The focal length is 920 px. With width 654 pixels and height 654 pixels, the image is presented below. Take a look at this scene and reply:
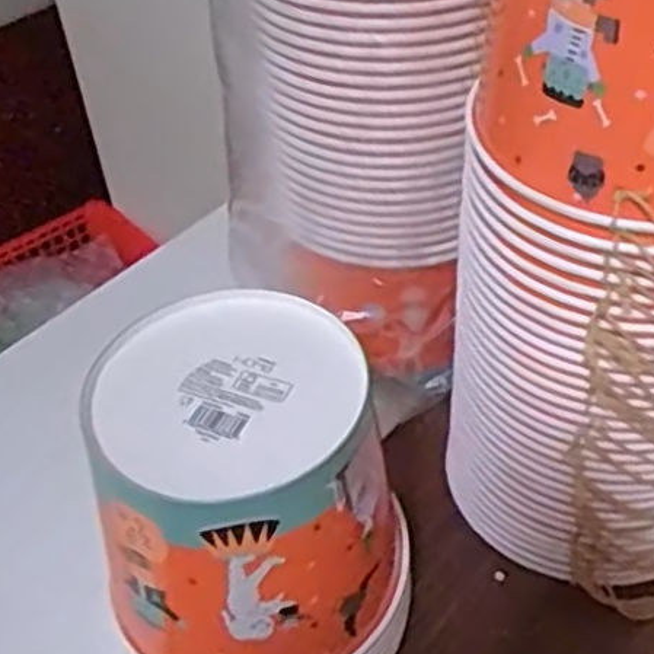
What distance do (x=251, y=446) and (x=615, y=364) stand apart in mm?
167

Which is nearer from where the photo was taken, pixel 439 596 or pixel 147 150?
pixel 439 596

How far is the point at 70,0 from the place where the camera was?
1.091 metres

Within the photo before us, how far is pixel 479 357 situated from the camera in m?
0.492

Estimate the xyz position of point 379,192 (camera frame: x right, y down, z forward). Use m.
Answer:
(0.030, -0.077, 0.520)

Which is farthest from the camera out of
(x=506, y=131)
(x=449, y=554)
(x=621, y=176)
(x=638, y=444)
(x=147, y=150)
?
(x=147, y=150)

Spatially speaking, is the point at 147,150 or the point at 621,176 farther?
the point at 147,150

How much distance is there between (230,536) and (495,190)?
18.9 centimetres

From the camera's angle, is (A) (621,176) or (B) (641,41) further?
(A) (621,176)

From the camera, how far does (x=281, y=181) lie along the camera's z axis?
1.769ft

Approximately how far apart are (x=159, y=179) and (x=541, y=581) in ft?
3.234

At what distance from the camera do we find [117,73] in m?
1.221

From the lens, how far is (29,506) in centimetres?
74.0

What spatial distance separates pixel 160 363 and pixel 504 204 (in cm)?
17.8

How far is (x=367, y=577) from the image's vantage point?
1.479 ft

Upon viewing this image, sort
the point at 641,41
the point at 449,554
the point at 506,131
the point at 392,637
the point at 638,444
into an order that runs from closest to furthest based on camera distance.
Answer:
the point at 641,41 → the point at 506,131 → the point at 638,444 → the point at 392,637 → the point at 449,554

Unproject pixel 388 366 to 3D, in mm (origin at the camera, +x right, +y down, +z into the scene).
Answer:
(41, 26, 613)

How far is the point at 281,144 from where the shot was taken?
0.529 metres

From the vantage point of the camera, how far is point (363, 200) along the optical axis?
523 mm

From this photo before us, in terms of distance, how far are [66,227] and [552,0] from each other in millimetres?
907

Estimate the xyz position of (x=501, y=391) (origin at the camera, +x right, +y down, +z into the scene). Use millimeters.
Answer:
(93, 33, 488)

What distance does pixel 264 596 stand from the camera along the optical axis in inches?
16.32

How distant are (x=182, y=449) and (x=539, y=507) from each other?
0.210 meters
